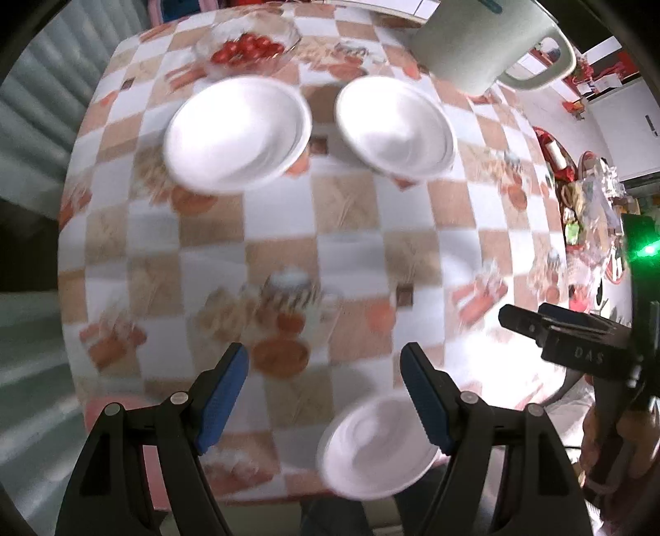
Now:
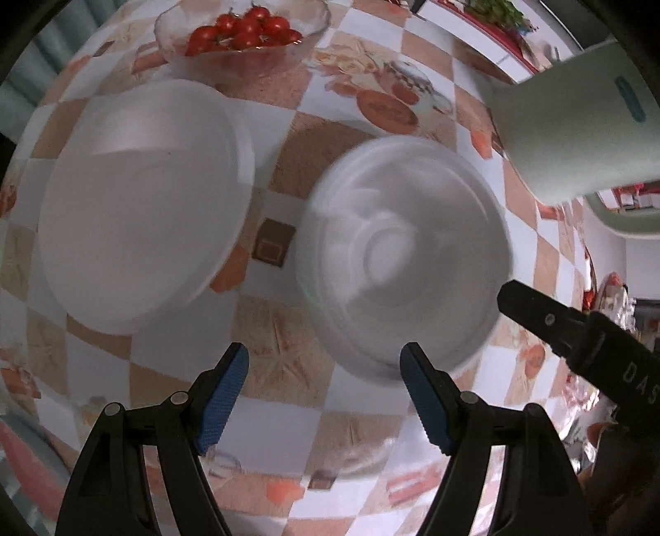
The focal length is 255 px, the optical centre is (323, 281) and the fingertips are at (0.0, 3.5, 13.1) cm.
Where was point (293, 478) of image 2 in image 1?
[383, 297]
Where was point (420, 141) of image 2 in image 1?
[373, 77]
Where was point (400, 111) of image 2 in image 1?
[356, 70]
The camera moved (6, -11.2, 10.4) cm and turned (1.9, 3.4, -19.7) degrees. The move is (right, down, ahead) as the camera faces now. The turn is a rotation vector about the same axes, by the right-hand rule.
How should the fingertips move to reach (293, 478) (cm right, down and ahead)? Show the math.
Match in image 1: (383, 297)
Lens distortion: too large to triangulate
Depth by eye ≈ 15.6 cm
Right of the camera ≈ -2.3 cm
Down from the camera ≈ 15.6 cm
From the fingertips = (right, down, depth) - fingertips = (-2.3, 15.6, 15.6) - (0.0, 3.5, 13.1) = (-2.3, 12.1, 2.5) cm
Is that point where the fingertips would close? no
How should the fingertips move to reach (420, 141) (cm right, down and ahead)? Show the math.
Match in image 1: (373, 77)
Lens distortion: too large to triangulate
Depth by eye ≈ 12.2 cm
Right of the camera ≈ 5.6 cm
Down from the camera ≈ -8.0 cm
From the fingertips = (right, down, depth) - fingertips = (5.6, -8.0, 12.2) - (0.0, 3.5, 13.1) = (5.6, -11.5, -0.9) cm
Is that point where the fingertips would close? no
